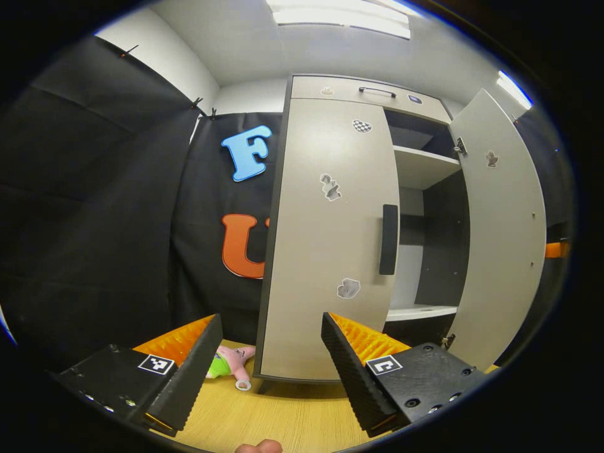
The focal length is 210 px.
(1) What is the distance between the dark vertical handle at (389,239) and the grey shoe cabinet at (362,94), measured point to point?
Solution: 16.8 inches
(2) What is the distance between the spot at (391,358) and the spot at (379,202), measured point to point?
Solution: 13.5 inches
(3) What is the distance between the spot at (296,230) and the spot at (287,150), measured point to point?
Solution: 7.4 inches
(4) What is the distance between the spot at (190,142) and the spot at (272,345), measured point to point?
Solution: 39.3 inches
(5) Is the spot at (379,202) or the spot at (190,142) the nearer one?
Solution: the spot at (379,202)
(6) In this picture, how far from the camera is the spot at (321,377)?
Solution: 12.9 inches
